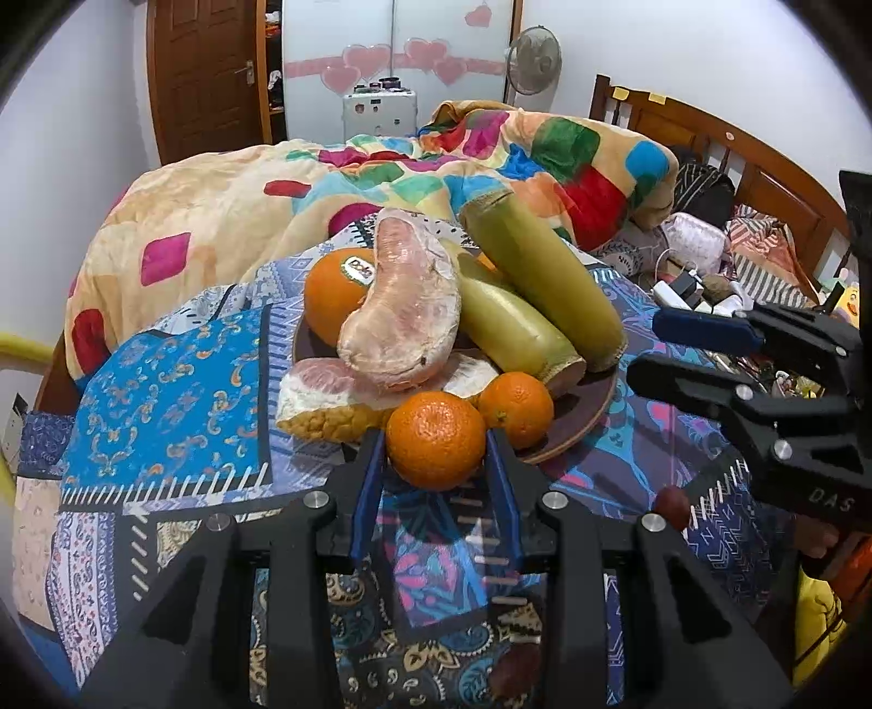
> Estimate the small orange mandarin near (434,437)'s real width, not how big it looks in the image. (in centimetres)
3.4
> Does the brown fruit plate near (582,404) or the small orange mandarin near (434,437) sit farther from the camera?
brown fruit plate
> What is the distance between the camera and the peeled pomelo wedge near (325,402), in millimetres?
134
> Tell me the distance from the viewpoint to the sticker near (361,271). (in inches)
6.3
